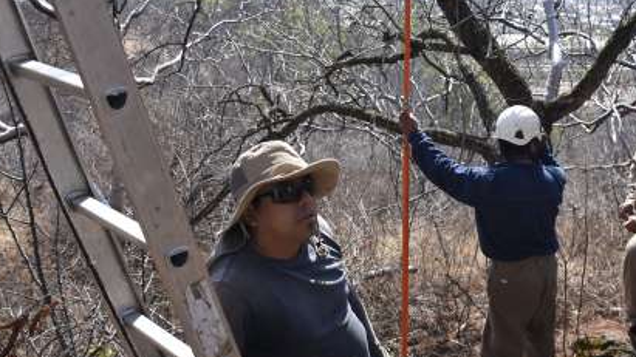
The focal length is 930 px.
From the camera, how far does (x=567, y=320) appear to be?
6.26m

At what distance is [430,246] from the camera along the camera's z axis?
358 inches

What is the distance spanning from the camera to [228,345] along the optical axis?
190cm

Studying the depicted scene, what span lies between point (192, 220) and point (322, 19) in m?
7.75

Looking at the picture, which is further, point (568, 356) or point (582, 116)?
point (582, 116)

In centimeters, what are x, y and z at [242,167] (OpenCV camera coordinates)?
(-25, -4, 313)

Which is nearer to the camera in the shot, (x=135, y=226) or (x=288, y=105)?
(x=135, y=226)

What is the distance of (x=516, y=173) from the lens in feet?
16.6

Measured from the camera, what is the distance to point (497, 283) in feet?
17.5

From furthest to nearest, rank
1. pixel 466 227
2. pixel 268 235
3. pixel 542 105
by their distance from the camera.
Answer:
pixel 466 227 → pixel 542 105 → pixel 268 235

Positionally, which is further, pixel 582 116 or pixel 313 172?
pixel 582 116

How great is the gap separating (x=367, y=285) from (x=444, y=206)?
18.6 feet

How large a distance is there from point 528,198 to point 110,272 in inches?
131

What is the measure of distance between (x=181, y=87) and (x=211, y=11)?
14.6 feet

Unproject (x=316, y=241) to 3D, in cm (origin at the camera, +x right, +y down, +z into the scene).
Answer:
(0, 23, 335)

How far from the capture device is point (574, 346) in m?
5.74

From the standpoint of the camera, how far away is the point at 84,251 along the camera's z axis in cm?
214

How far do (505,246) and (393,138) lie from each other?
10.9 ft

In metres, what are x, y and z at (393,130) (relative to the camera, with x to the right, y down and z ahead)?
(0.51, -0.32, 6.24)

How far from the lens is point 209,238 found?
7.37 metres

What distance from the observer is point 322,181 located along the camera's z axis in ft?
11.0

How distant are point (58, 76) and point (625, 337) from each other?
16.4ft

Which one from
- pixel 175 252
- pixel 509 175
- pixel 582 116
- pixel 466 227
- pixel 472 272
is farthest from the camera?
pixel 582 116
